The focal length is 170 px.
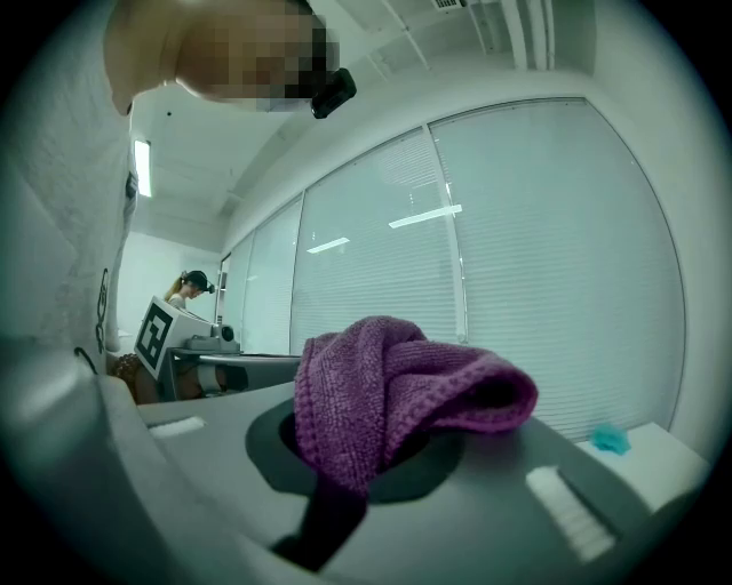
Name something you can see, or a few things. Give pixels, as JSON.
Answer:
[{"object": "cloth", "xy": [389, 390]}]

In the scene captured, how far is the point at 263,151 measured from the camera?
6.136 feet

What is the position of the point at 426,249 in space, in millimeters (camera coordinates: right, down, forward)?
(283, -170, 746)

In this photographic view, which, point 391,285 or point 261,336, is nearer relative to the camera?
point 391,285

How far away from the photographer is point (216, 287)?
116.00 inches

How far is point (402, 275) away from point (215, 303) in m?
3.892

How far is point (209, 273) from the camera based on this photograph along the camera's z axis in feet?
9.420

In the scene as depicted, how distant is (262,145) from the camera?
5.696ft

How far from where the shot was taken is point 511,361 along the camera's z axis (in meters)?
0.489

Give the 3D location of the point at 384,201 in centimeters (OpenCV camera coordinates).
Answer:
(12.0, -48.6, 91.6)

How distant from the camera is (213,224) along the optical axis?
9.632 ft

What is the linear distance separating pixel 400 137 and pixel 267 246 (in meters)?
1.611

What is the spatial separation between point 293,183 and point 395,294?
1.638 m

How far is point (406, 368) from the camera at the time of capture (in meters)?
0.067

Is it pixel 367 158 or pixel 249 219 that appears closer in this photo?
pixel 367 158

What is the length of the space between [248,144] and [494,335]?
3147mm

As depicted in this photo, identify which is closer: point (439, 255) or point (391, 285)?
point (439, 255)

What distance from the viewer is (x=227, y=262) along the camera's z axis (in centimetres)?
292.9
